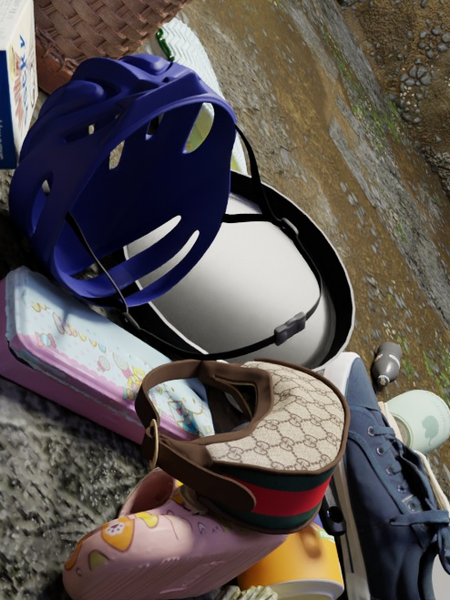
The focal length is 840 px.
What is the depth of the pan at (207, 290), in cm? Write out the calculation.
Endpoints: (288, 198), (174, 356)
Actual size: about 16.3 cm
Apparent size = sqrt((288 - 174)^2 + (356 - 198)^2) = 195 px
Distance = focal length * actual size / apparent size = 840 * 16.3 / 195 = 70.2 cm
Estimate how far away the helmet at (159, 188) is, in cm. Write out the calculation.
Endpoints: (43, 104), (314, 270)
Actual size: about 20.8 cm
Apparent size = sqrt((314 - 43)^2 + (270 - 104)^2) = 318 px
Distance = focal length * actual size / apparent size = 840 * 20.8 / 318 = 54.9 cm
